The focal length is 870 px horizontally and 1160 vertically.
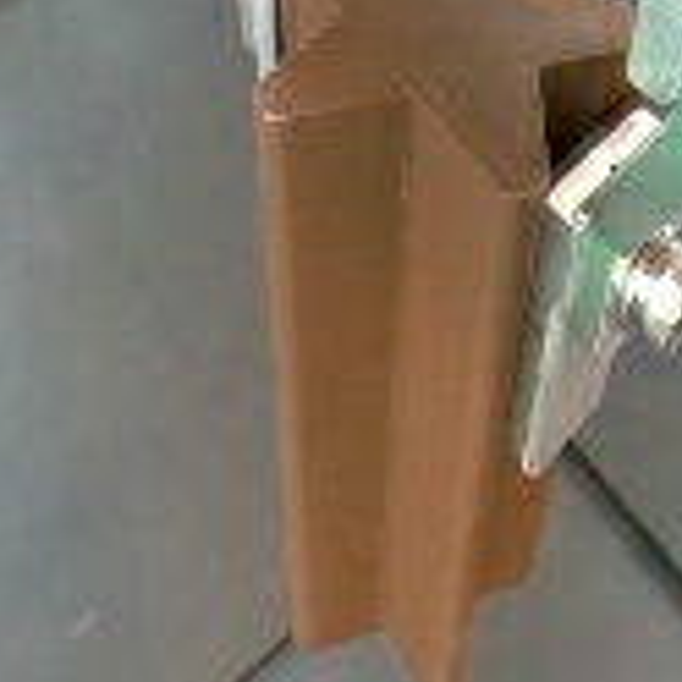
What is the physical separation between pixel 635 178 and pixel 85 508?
10.29 inches

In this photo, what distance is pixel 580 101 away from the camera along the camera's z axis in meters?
0.125

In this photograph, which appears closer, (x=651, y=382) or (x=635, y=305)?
(x=635, y=305)

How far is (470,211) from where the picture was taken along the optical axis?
0.115m

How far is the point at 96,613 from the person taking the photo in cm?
32.4

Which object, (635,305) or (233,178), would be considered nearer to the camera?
(635,305)

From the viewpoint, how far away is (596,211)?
10.8 centimetres

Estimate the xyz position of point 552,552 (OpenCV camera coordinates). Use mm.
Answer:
(92, 69, 366)

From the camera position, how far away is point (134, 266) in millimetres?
328

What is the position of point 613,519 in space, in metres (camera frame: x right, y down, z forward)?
(0.120, 0.059, 0.371)

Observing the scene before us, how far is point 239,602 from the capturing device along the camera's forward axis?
34.5 cm

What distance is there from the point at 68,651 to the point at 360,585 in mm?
189

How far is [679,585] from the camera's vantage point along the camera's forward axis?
35.2 centimetres

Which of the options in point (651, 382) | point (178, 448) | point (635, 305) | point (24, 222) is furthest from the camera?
point (651, 382)

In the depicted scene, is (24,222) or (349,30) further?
(24,222)

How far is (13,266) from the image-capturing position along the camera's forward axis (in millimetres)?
313

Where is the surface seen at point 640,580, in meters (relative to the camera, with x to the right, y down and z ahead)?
(0.127, 0.076, 0.356)

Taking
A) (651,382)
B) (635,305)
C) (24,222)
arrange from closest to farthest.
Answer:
(635,305), (24,222), (651,382)

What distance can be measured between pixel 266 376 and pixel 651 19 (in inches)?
10.28

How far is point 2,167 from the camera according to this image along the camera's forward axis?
31.2cm

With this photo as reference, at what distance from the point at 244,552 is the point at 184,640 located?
0.035m

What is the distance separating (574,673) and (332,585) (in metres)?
0.203
